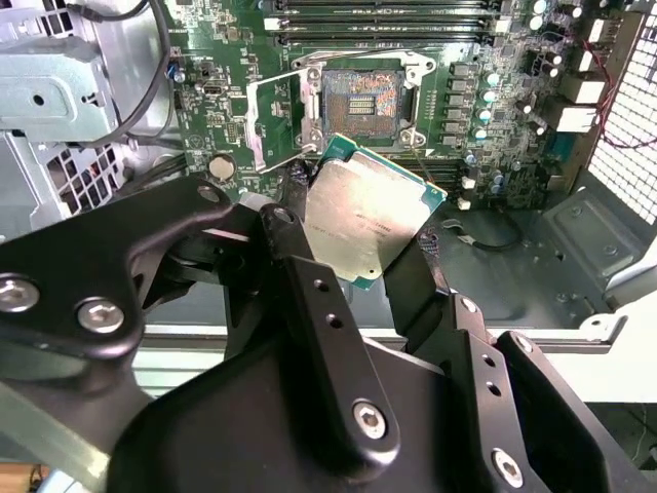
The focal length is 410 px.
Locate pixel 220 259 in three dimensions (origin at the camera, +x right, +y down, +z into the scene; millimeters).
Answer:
(-28, 4, 107)

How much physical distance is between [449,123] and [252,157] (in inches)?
6.21

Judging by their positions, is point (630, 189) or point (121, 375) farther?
point (630, 189)

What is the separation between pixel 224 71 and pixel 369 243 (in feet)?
0.692

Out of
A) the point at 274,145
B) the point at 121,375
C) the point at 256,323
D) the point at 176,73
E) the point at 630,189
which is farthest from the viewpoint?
the point at 274,145

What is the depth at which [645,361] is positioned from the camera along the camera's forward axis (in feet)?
0.799

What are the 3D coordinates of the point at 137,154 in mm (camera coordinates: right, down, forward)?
(-166, -78, 353)

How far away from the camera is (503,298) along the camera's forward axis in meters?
0.270

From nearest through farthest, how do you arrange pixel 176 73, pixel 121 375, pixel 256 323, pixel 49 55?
pixel 121 375, pixel 256 323, pixel 49 55, pixel 176 73

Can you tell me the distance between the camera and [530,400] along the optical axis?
10.2cm

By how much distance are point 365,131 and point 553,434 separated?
10.17 inches

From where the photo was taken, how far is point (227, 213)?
0.346 feet

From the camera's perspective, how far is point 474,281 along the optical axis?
0.937 feet

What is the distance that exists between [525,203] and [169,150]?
0.312 metres

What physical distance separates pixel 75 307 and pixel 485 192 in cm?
33.8

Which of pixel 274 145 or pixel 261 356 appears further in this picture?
pixel 274 145

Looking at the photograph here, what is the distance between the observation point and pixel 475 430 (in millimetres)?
72

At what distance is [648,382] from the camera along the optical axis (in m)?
0.255

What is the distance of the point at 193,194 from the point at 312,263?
3.5 cm

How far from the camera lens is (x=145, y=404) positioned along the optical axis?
63 mm

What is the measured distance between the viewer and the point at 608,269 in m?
0.236

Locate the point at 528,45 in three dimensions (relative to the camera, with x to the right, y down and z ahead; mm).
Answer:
(139, -138, 279)
